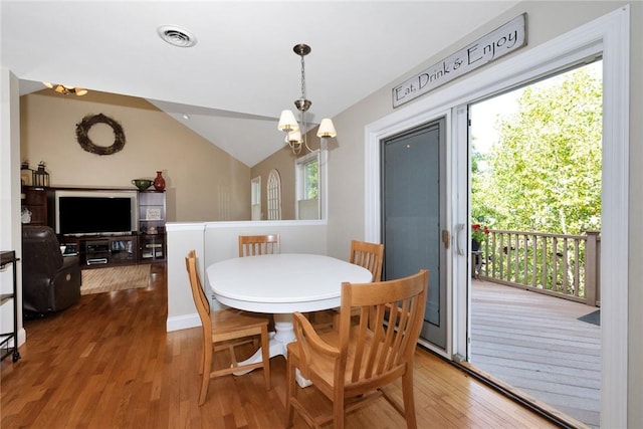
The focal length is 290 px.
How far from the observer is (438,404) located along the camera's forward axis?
1.69 meters

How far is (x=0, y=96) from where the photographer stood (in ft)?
7.53

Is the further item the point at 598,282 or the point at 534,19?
the point at 598,282

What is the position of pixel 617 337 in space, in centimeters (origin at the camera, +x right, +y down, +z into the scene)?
(130, 54, 127)

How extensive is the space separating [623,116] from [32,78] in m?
4.02

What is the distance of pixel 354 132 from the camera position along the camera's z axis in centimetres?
312

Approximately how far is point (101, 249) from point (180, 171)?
2.31 m

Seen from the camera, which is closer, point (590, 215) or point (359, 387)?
point (359, 387)

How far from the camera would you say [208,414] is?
5.27 ft

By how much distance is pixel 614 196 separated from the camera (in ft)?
4.16

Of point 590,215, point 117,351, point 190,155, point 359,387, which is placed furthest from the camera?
point 190,155

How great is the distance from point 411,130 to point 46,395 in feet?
10.3

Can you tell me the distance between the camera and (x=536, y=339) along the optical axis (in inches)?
100.0

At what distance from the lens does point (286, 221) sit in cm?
357

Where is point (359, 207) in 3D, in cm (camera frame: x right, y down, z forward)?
(40, -8, 308)

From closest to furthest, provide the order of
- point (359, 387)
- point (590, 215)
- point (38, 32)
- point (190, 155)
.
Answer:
point (359, 387)
point (38, 32)
point (590, 215)
point (190, 155)

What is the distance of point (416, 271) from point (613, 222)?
143 cm

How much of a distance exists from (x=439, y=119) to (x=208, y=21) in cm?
172

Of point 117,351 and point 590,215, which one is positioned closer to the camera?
point 117,351

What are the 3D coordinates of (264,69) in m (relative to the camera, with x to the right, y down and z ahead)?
(-0.48, -1.21, 2.42)

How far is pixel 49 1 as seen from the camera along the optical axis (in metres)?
1.63

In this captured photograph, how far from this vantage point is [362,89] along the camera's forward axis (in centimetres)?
279

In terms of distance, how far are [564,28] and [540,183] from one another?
3.98 meters
